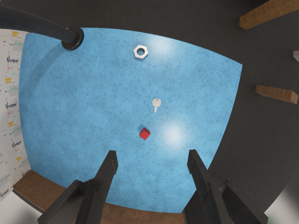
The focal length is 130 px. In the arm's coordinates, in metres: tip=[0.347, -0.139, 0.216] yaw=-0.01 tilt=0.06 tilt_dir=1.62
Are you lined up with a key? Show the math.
Key: pixel (156, 103)
Going straight down, the gripper lands at: (152, 106)
Offset right in the picture ≈ 0.013 m
Offset up in the picture ≈ 0.011 m
Picture right, in the arm's axes = (cos(yaw), sin(yaw)) = (cos(-0.01), sin(-0.01)) = (1.000, -0.010)
Picture up, in the arm's axes = (-sin(yaw), cos(yaw)) = (0.010, 1.000)
Move = offset right · picture right + offset up · picture up = 0.013 · (1.000, -0.010) + 0.011 · (0.010, 1.000) = (0.013, 0.011) m
Goal = tip + move = (0.347, -0.139) + (0.013, 0.011) = (0.360, -0.128) m
Distance to move = √(0.013² + 0.011²) = 0.017 m
Lined up (within 0.02 m)? 0.017 < 0.02, so yes
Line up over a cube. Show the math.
Cube: pixel (144, 133)
Going straight down, the gripper lands at: (152, 106)
Offset right in the picture ≈ -0.026 m
Offset up in the picture ≈ -0.082 m
Picture right, in the arm's axes = (cos(yaw), sin(yaw)) = (cos(-0.01), sin(-0.01)) = (1.000, -0.010)
Picture up, in the arm's axes = (-sin(yaw), cos(yaw)) = (0.010, 1.000)
Move = offset right · picture right + offset up · picture up = -0.026 · (1.000, -0.010) + (-0.082) · (0.010, 1.000) = (-0.027, -0.082) m
Goal = tip + move = (0.347, -0.139) + (-0.027, -0.082) = (0.320, -0.221) m
Distance to move = √((-0.027)² + (-0.082)²) = 0.086 m
Lined up already (within 0.02 m)? 0.086 ≥ 0.02, so no
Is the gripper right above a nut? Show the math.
Nut: pixel (141, 48)
Going straight down, the gripper lands at: (152, 106)
Offset right in the picture ≈ -0.031 m
Offset up in the picture ≈ 0.184 m
Picture right, in the arm's axes = (cos(yaw), sin(yaw)) = (cos(-0.01), sin(-0.01)) = (1.000, -0.010)
Picture up, in the arm's axes = (-sin(yaw), cos(yaw)) = (0.010, 1.000)
Move = offset right · picture right + offset up · picture up = -0.031 · (1.000, -0.010) + 0.184 · (0.010, 1.000) = (-0.029, 0.184) m
Goal = tip + move = (0.347, -0.139) + (-0.029, 0.184) = (0.318, 0.045) m
Distance to move = √((-0.029)² + 0.184²) = 0.186 m
Lined up (within 0.02 m)? 0.186 ≥ 0.02, so no
